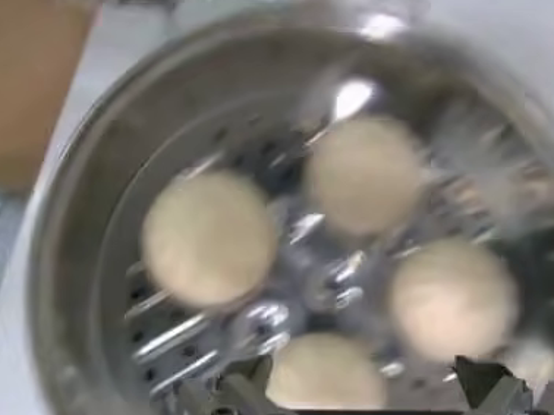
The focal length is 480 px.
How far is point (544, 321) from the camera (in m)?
0.273
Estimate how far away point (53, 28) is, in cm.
128.6
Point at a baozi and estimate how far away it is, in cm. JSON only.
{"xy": [210, 238], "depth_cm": 26.3}
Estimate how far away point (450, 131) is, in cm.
32.3
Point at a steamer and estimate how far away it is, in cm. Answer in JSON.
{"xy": [74, 214], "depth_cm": 23.5}
